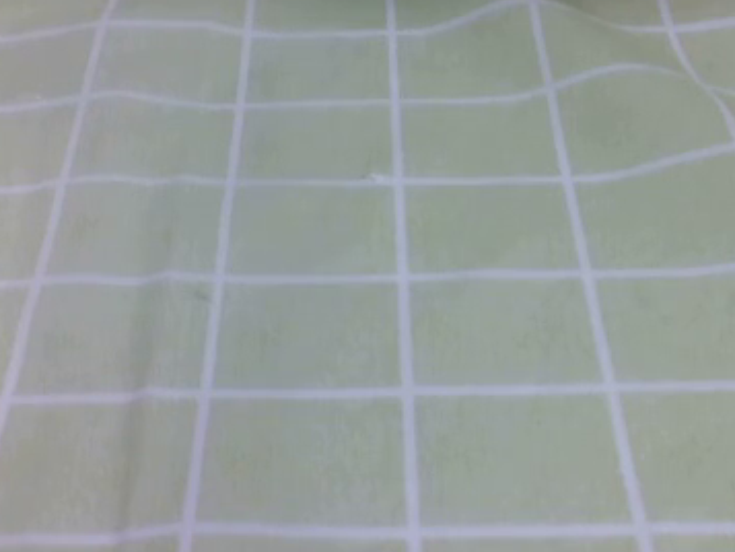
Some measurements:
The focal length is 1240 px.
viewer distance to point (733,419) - 29 cm.
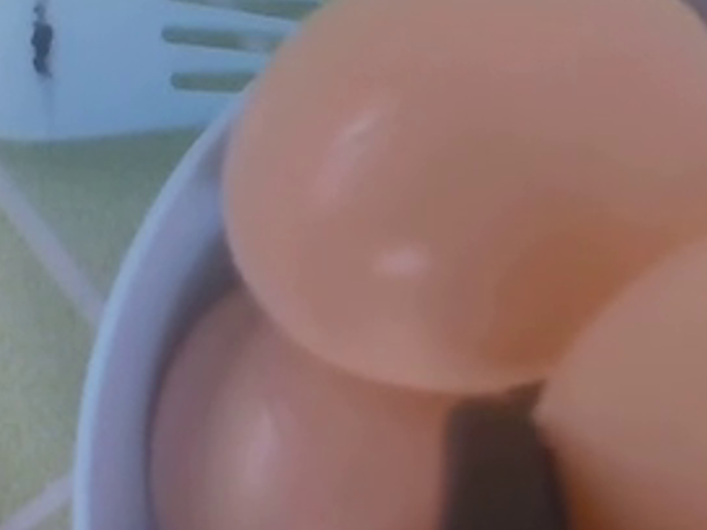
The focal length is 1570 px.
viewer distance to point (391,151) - 15 cm.
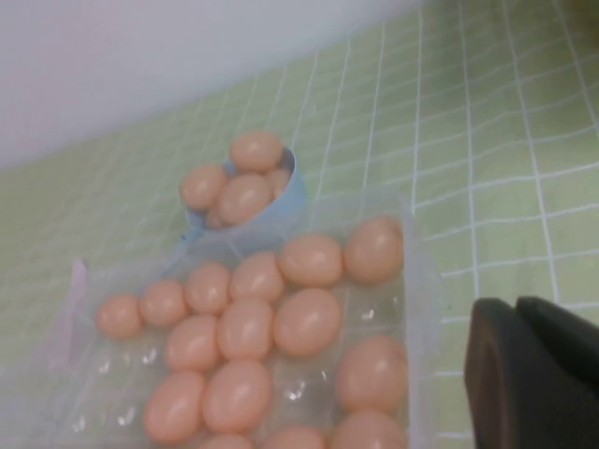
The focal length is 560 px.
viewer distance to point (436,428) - 33 cm.
